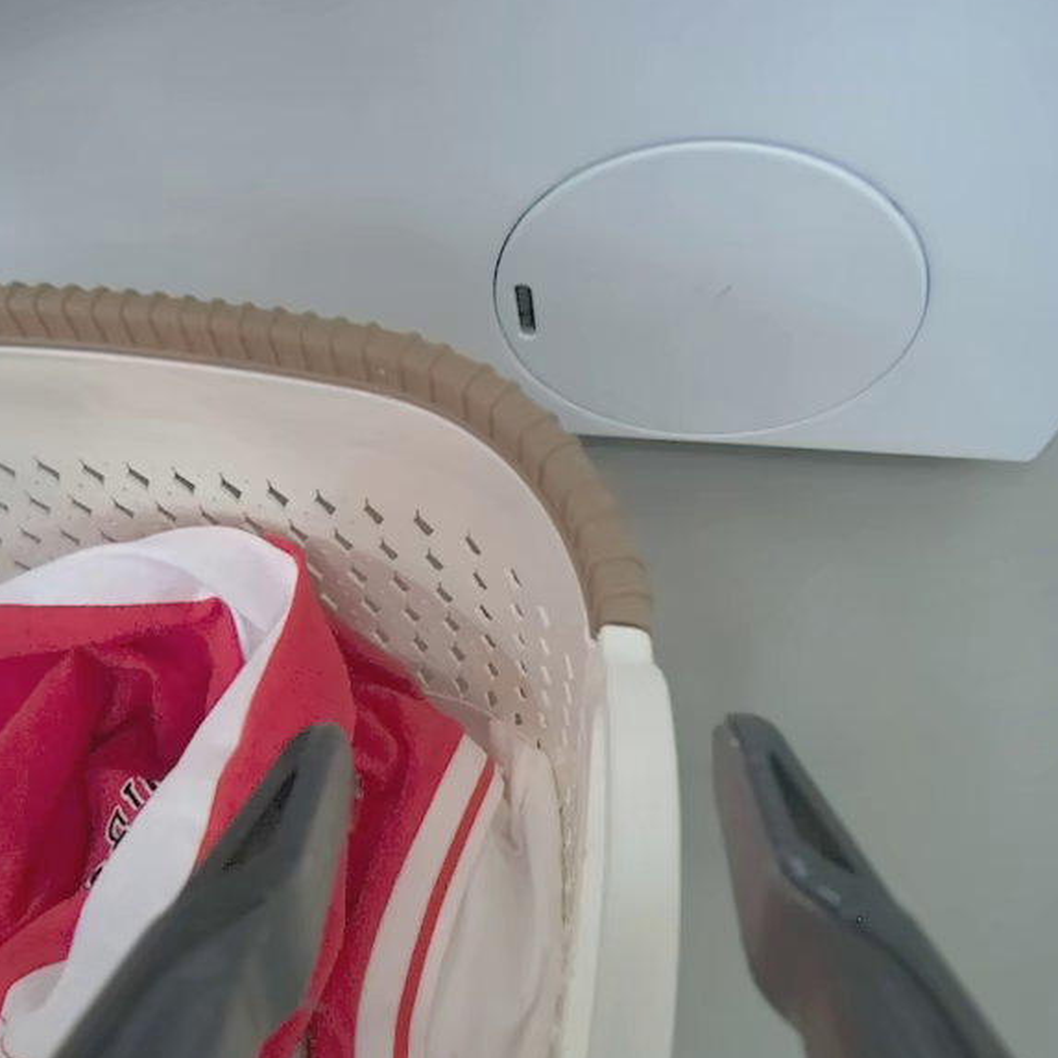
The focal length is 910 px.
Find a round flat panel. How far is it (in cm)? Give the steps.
Location: (711, 287)
Opposite edges: (493, 288), (927, 288)
Apparent size = 927 - 493 = 434 px
True size ≈ 11.2 cm
Depth = focal length * true size / apparent size = 910 * 11.2 / 434 = 23.5 cm
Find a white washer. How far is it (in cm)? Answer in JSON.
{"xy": [76, 111], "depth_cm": 21.2}
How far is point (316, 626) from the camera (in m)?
0.22
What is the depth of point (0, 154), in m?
0.23
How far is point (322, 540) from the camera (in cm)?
22.3
